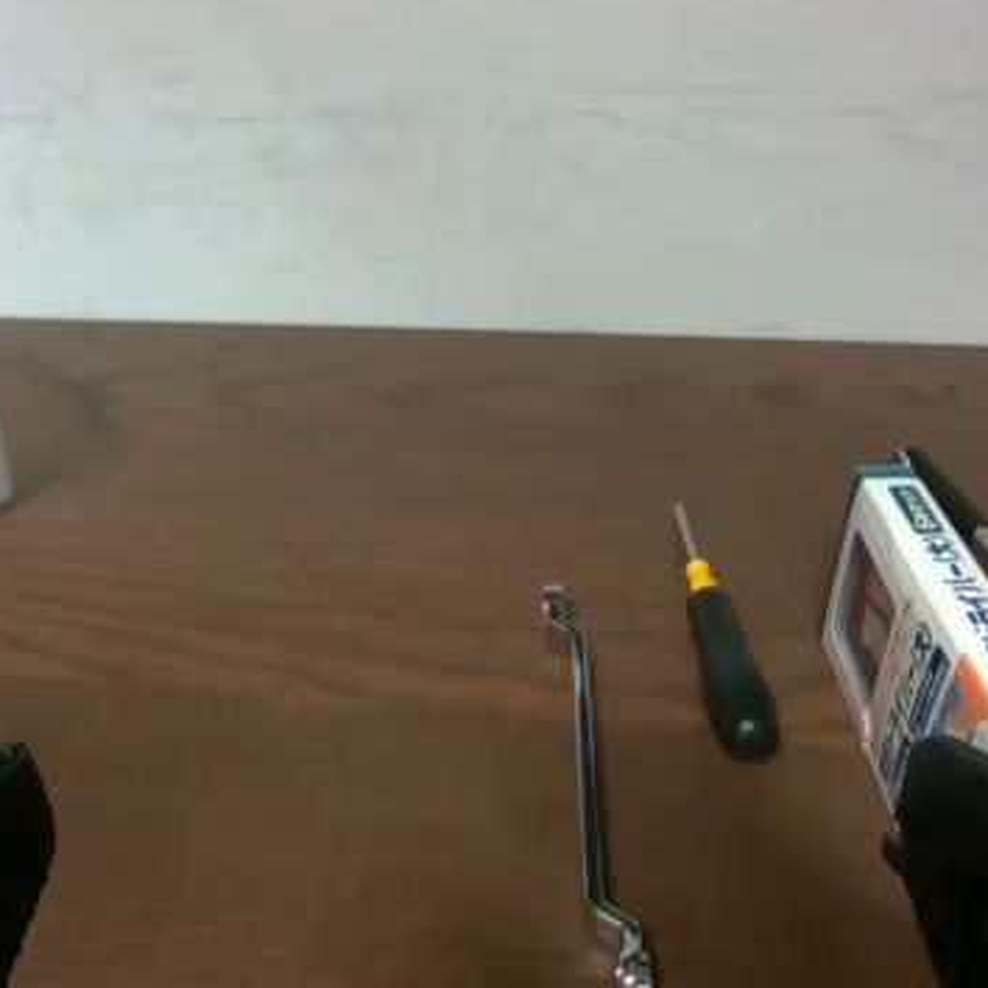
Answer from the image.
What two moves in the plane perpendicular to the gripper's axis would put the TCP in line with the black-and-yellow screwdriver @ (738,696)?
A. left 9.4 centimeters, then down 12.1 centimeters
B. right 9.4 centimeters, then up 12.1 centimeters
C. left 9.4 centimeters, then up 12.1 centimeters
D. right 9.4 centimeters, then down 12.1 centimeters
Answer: D
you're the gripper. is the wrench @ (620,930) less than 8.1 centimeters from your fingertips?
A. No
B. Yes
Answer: A
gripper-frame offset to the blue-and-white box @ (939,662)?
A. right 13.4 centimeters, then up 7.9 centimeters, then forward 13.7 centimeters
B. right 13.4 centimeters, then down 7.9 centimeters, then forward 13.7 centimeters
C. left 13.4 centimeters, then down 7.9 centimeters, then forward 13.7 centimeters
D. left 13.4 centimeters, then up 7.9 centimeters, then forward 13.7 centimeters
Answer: B
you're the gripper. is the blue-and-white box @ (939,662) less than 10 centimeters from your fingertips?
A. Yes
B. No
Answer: B
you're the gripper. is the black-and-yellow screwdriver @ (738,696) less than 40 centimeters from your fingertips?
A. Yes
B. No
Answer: A
